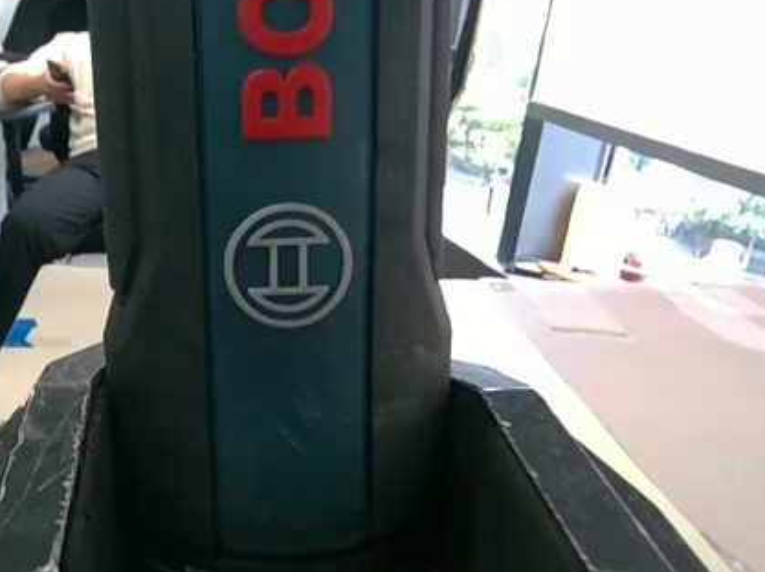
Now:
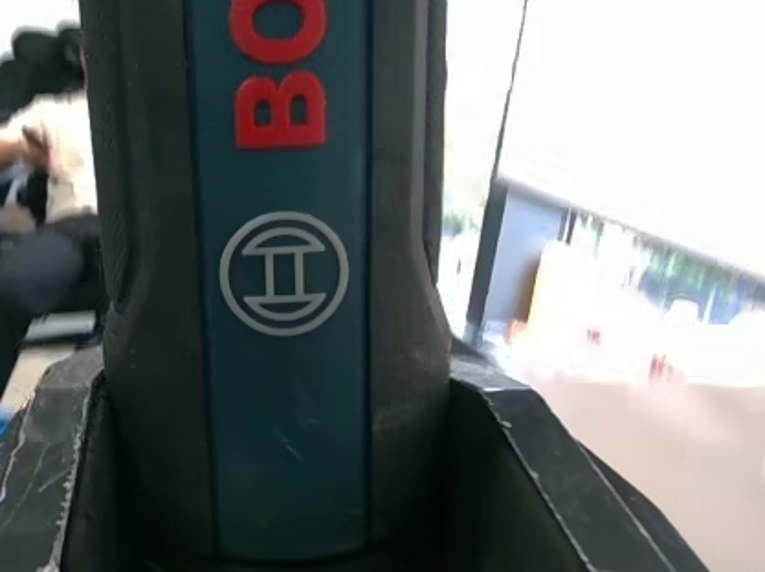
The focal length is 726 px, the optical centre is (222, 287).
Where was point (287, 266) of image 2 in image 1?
moved
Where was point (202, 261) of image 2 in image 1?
moved
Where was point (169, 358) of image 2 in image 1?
on the gripper
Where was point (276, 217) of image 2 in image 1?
moved
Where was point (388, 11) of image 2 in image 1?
on the gripper
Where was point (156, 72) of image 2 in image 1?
on the gripper
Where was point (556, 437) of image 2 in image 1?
on the gripper
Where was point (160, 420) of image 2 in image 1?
on the gripper
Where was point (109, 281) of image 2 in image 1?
on the gripper
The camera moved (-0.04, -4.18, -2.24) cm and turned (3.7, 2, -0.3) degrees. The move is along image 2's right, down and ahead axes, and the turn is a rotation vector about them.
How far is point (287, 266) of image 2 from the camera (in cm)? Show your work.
Match in image 1: it moved, so can't triangulate
Estimated depth ≈ 6.6 cm
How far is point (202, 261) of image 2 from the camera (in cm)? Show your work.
Match in image 1: it moved, so can't triangulate
Estimated depth ≈ 6.7 cm
